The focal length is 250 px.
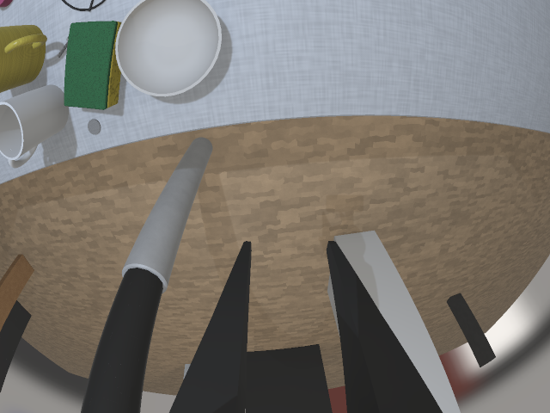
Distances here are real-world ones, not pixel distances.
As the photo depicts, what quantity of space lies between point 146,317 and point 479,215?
1.905 m

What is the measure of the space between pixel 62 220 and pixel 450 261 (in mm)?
2663

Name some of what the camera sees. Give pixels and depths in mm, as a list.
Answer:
- mug [33, 120]: 166 mm
- bolt [64, 48]: 176 mm
- sponge [92, 65]: 180 mm
- coin [94, 126]: 246 mm
- bowl [168, 45]: 208 mm

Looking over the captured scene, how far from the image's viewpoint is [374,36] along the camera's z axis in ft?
0.726

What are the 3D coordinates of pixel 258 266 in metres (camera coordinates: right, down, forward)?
(-0.092, 0.329, 1.330)

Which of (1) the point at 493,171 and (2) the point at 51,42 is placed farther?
(1) the point at 493,171

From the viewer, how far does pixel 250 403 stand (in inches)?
61.86

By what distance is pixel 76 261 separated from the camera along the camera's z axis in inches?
48.56

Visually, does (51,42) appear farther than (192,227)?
No

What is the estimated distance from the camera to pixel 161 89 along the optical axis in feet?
0.723

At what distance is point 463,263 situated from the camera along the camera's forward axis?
1.596 meters

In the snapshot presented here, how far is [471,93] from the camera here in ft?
0.846

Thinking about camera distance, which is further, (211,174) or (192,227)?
(192,227)

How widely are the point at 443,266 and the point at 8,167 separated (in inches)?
89.21

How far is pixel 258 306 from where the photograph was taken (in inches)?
61.44

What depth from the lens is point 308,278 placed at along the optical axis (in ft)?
4.684

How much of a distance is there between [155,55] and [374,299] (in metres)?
1.029

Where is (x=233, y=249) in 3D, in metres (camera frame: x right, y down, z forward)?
(-0.214, 0.219, 1.243)
